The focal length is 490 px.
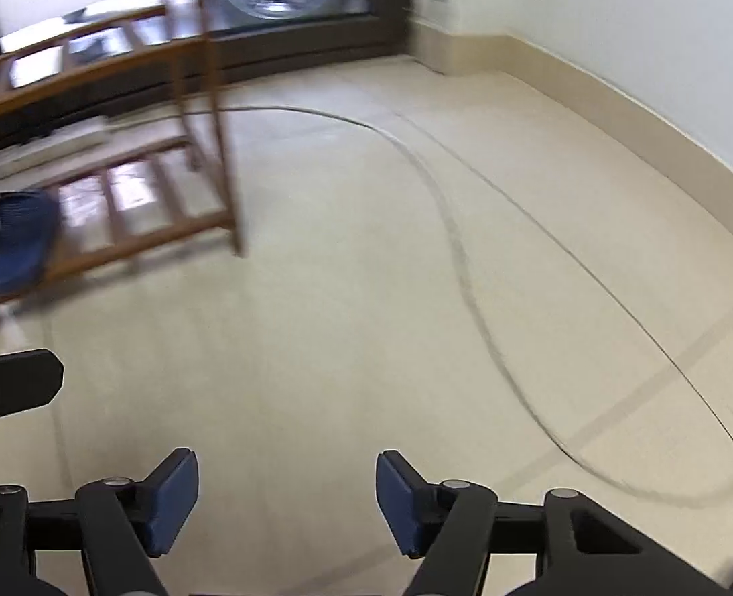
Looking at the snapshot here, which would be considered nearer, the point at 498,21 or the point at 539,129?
the point at 539,129

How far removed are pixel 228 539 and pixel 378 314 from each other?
0.877ft

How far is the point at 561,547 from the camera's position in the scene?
69 mm

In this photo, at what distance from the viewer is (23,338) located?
1.489 ft

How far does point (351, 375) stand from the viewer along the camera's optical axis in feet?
1.50

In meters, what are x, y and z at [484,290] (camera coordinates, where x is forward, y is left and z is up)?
(0.551, -0.132, 0.009)

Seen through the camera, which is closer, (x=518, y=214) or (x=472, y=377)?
(x=472, y=377)

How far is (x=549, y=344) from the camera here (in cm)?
50.3

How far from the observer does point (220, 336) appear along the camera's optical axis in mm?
480

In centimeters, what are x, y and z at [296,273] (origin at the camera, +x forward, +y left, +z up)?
(55.1, 7.7, 2.8)

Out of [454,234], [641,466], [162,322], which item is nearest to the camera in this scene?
[641,466]

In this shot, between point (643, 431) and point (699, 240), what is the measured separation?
42.6cm

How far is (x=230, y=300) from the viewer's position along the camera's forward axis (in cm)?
51.5

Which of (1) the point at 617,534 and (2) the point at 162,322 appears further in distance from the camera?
(2) the point at 162,322

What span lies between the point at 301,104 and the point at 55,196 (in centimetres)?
47.6

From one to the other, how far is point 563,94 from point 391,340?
2.544 ft

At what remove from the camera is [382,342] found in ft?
1.60

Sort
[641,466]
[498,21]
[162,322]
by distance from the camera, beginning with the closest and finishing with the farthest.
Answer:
[641,466] → [162,322] → [498,21]

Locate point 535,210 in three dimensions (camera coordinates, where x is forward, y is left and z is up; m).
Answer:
(0.675, -0.241, 0.125)

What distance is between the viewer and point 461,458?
1.333 ft

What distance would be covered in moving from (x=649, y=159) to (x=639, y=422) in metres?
0.61

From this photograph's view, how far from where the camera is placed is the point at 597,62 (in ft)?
2.80

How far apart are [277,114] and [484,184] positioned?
0.38 metres
